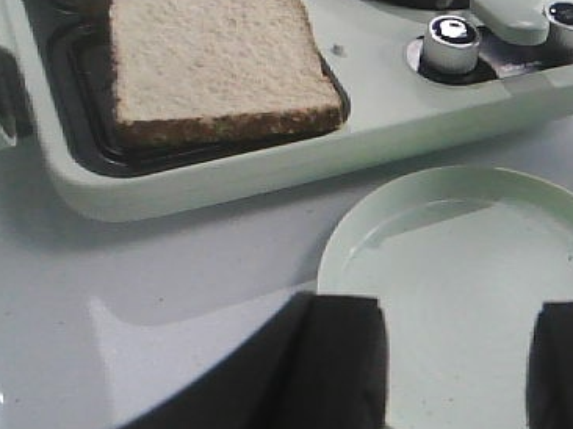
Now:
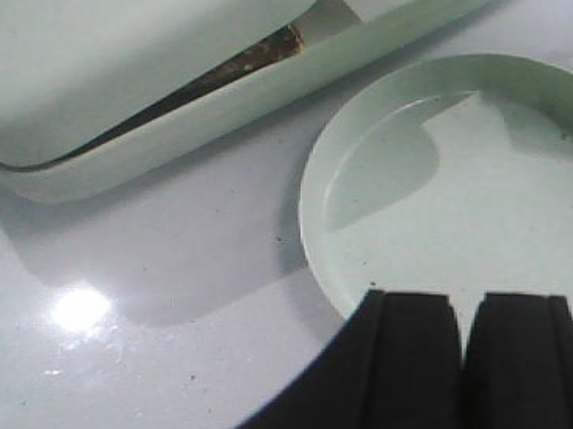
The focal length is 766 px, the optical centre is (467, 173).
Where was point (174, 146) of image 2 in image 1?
[220, 191]
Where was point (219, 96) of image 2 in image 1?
[273, 153]
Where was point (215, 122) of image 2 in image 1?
[261, 178]
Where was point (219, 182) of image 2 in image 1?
[247, 236]
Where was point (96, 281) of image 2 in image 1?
[111, 301]
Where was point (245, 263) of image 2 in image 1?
[255, 313]
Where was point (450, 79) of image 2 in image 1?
[475, 187]
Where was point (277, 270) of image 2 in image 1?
hidden
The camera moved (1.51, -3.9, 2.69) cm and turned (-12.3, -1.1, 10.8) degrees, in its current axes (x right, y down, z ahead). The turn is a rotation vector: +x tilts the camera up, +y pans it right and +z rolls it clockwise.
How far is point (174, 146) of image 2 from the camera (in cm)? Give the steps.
In image 1: (220, 191)
Lens distortion: small
Corrected for the turn = (220, 191) rotated by (12.3, 1.1, -10.8) degrees = (226, 72)
Disparity in y = 72 - 146 = -74 px
Pixels from centre = 72 - 173 = -101 px
Depth = (focal length * move down - pixels from centre * move ahead) / disparity = (766 * (-3.9) - (-101) * 2.69) / (-74) = (-2987.4 - (-271.69)) / (-74) = -2715.71 / (-74) = 36.7 cm
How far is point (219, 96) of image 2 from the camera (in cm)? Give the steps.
In image 1: (273, 153)
Lens distortion: small
Corrected for the turn = (273, 153) rotated by (12.3, 1.1, -10.8) degrees = (268, 23)
Disparity in y = 23 - 96 = -73 px
Pixels from centre = 23 - 173 = -150 px
Depth = (focal length * move down - pixels from centre * move ahead) / disparity = (766 * (-3.9) - (-150) * 2.69) / (-73) = (-2987.4 - (-403.5)) / (-73) = -2583.9 / (-73) = 35.4 cm
